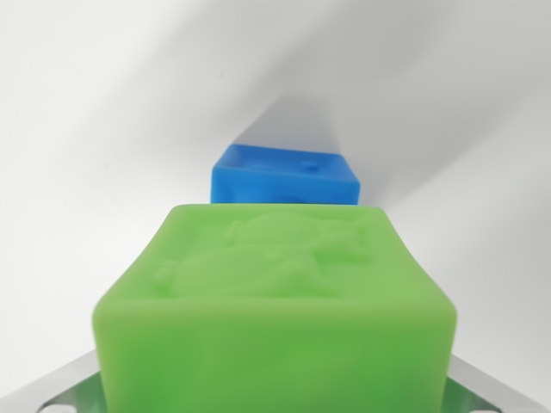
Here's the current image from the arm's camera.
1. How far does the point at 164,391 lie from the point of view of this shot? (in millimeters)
74 millimeters
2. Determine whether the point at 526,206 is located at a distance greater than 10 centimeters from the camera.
yes
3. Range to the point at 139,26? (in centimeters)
18.7 centimeters
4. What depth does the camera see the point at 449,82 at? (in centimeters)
19.4 centimeters
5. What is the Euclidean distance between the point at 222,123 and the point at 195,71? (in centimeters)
2.5 centimeters
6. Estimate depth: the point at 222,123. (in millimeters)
200 millimeters
